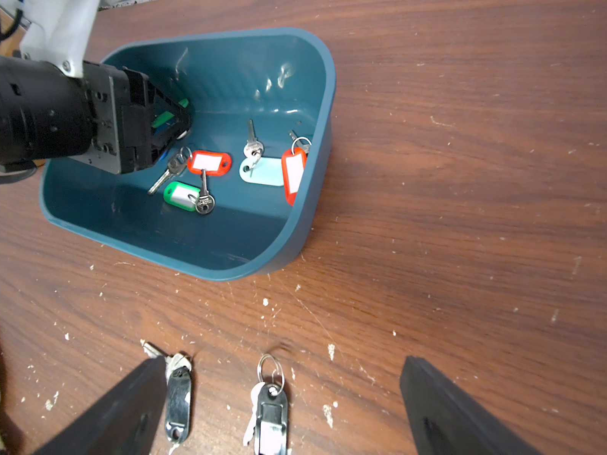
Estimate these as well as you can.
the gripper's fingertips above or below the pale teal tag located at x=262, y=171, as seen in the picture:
below
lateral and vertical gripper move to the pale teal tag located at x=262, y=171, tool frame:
left 0.010 meters, then up 0.027 meters
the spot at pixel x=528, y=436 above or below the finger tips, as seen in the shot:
below
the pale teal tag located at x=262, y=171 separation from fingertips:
0.168 meters
